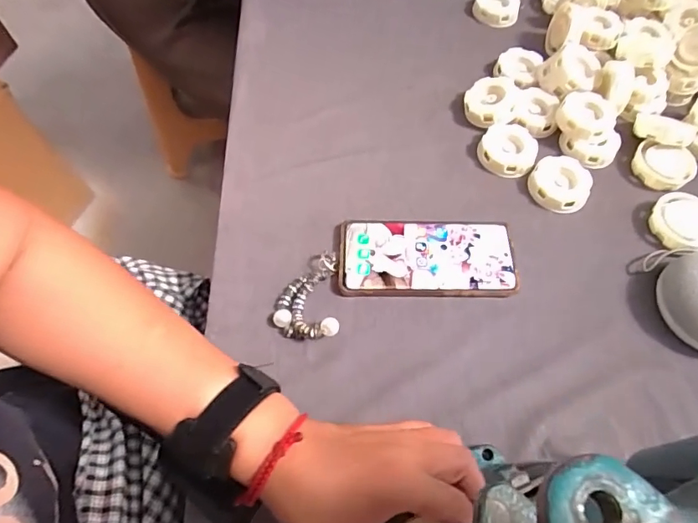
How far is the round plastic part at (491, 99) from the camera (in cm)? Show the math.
Opposite edges: (463, 102), (516, 102)
Actual size across the line of sight ≈ 6.1 cm
Apparent size = 516 - 463 = 53 px
Focal length ≈ 470 px
Distance from the camera = focal length * actual size / apparent size = 470 * 6.1 / 53 = 54.1 cm
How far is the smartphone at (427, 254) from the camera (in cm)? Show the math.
Opposite edges: (338, 259), (514, 259)
Actual size across the line of sight ≈ 16.4 cm
Apparent size = 514 - 338 = 176 px
Distance from the camera = focal length * actual size / apparent size = 470 * 16.4 / 176 = 43.8 cm
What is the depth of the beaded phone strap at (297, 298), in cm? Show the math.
Opposite edges: (314, 255), (314, 340)
Actual size across the line of sight ≈ 7.4 cm
Apparent size = 340 - 255 = 85 px
Distance from the camera = focal length * actual size / apparent size = 470 * 7.4 / 85 = 40.9 cm
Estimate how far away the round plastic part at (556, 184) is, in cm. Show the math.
Opposite edges: (526, 183), (592, 183)
Actual size across the line of sight ≈ 7.1 cm
Apparent size = 592 - 526 = 66 px
Distance from the camera = focal length * actual size / apparent size = 470 * 7.1 / 66 = 50.6 cm
